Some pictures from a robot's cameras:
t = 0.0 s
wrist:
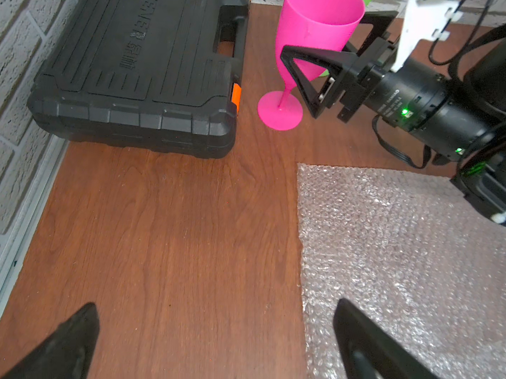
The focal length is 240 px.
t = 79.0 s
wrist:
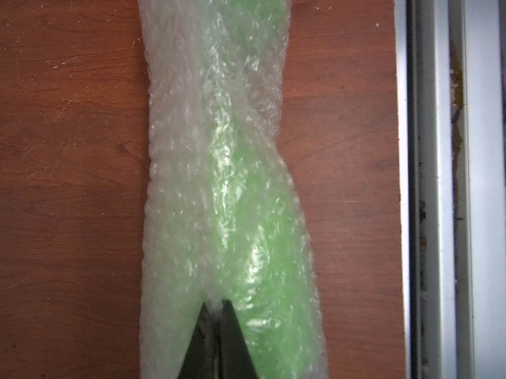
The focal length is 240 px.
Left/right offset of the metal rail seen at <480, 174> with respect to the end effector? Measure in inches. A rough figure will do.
7 inches to the right.
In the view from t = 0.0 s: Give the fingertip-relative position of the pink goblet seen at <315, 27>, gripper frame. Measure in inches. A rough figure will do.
4 inches to the right, then 4 inches up, then 9 inches forward.
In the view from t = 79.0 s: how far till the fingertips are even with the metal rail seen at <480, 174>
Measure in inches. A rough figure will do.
Roughly 3 inches.
